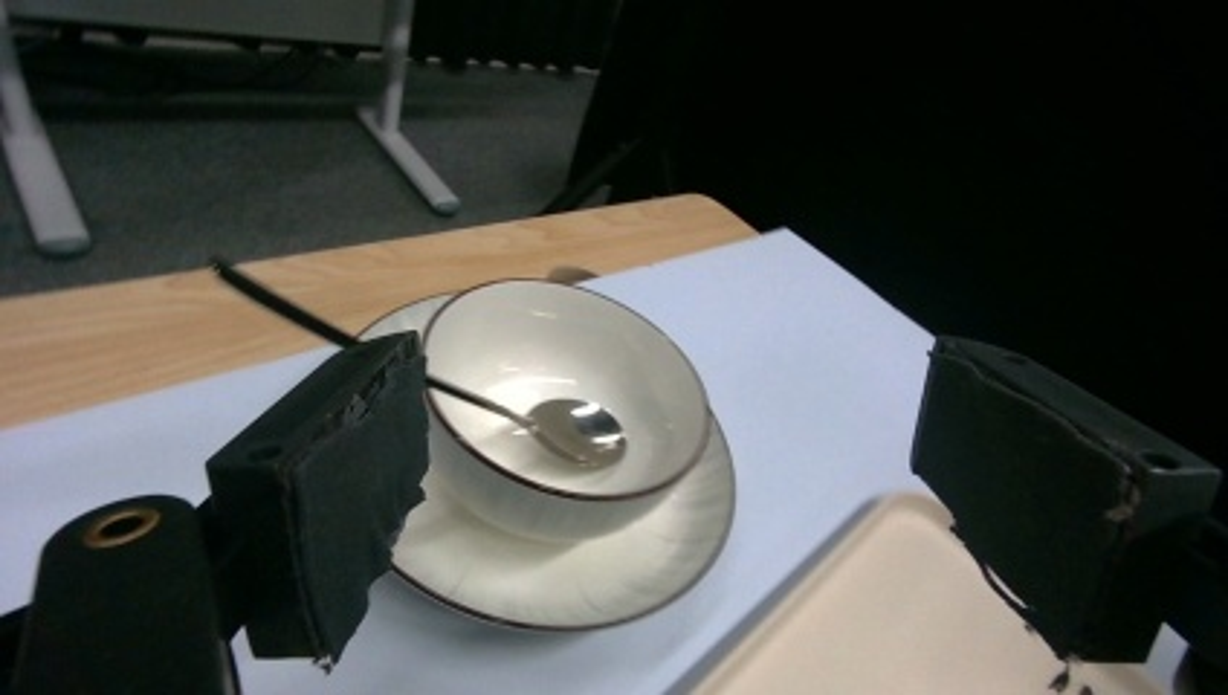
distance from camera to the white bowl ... 28 cm
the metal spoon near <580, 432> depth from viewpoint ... 27 cm
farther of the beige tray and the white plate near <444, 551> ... the beige tray
